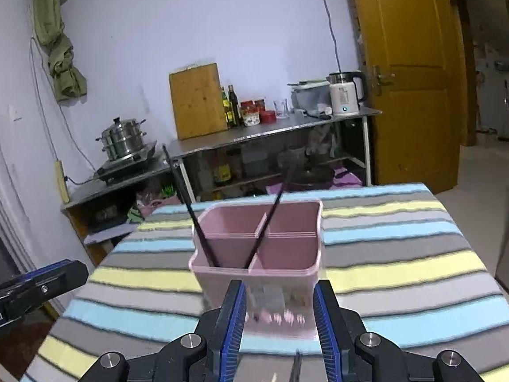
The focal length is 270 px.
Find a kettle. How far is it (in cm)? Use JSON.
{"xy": [344, 93], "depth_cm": 128.0}
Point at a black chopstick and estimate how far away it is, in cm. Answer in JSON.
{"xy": [211, 258], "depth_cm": 32.7}
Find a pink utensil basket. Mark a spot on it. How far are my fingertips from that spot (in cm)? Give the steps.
Where the fingertips would meet: pixel (279, 295), depth ≈ 12.9 cm
Pink utensil basket: pixel (280, 279), depth ≈ 26.4 cm
Forward = object depth - fingertip depth = 26.4 - 12.9 = 13.5 cm
Right of the fingertips ≈ 0.2 cm
Down from the fingertips ≈ 2.2 cm
Total distance = √(forward² + right² + down²) = √(13.5² + 0.2² + 2.2²) = 13.7 cm
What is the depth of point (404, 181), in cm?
174.8
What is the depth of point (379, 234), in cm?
44.6
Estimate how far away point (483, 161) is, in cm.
224.8
